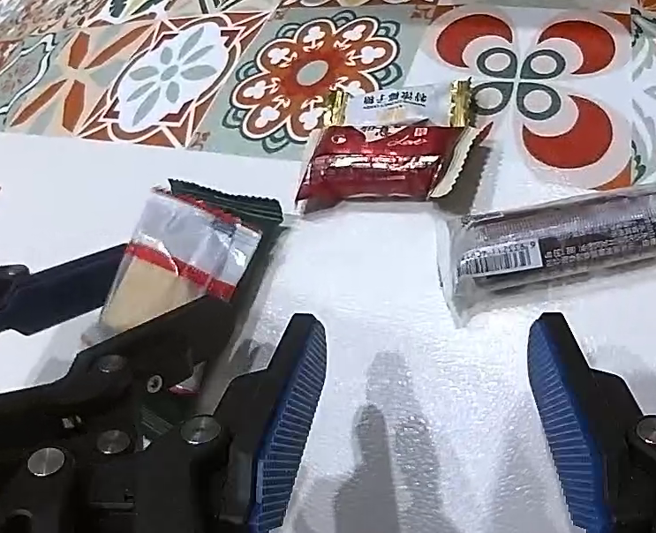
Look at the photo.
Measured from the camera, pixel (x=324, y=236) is 0.190 m away.
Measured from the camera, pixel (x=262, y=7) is 0.280 m away.
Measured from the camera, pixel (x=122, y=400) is 0.120 m away.
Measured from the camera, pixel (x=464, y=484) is 0.137 m away.
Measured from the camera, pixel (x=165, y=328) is 0.150 m away.
